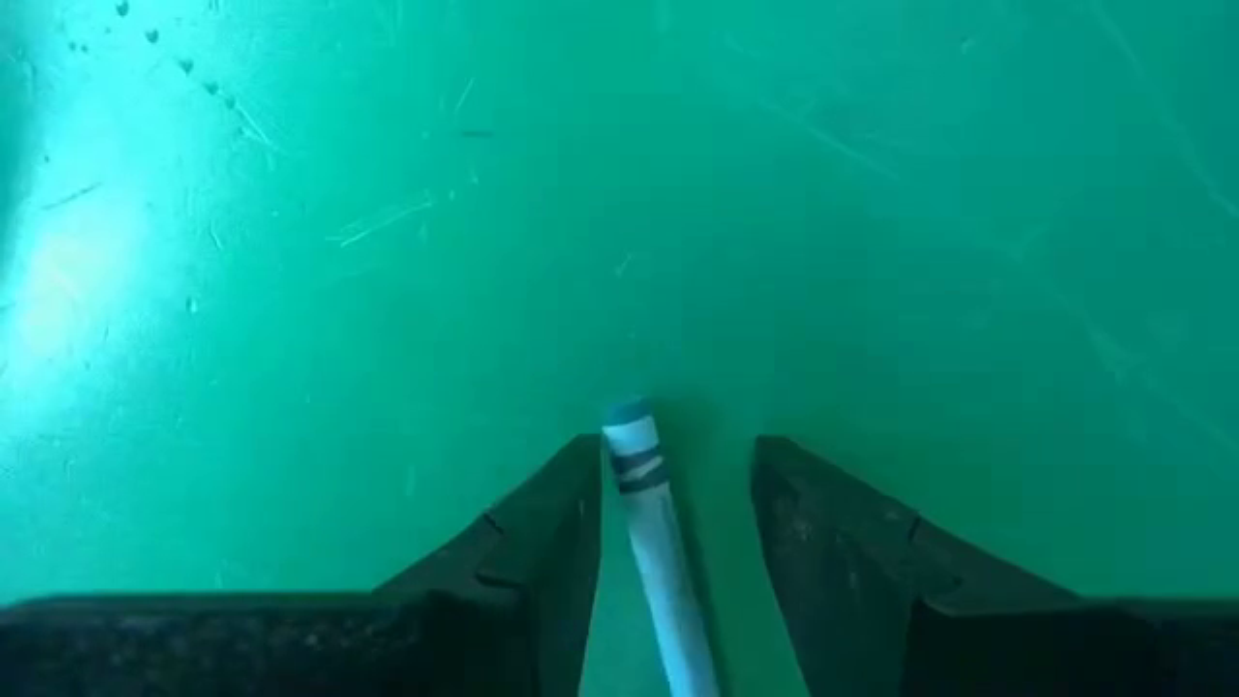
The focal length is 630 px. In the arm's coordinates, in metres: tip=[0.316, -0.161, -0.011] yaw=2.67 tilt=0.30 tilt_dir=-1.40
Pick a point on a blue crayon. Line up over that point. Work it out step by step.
Blue crayon: pixel (649, 533)
Going straight down, the gripper lands at: (682, 463)
Error right in the picture ~ -0.005 m
Error up in the picture ~ -0.010 m
Picture right, in the arm's axes = (cos(yaw), sin(yaw)) = (cos(2.67), sin(2.67)) = (-0.891, 0.454)
Picture up, in the arm's axes = (-sin(yaw), cos(yaw)) = (-0.454, -0.891)
Move = error right * picture right + error up * picture up = -0.005 * (-0.891, 0.454) + (-0.010) * (-0.454, -0.891) = (0.009, 0.007) m
Target = tip + move = (0.316, -0.161) + (0.009, 0.007) = (0.325, -0.154) m
Distance to move = sqrt(0.009**2 + 0.007**2) = 0.011 m
Lined up already (within 0.02 m)? 0.011 < 0.02, so yes
